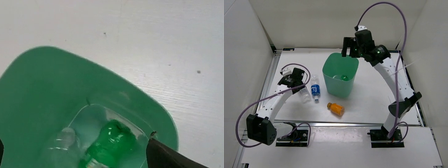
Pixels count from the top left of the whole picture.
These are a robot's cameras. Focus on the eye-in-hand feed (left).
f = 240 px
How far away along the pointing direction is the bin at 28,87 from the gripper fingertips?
5.6 in.

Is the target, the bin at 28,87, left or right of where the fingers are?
Left.

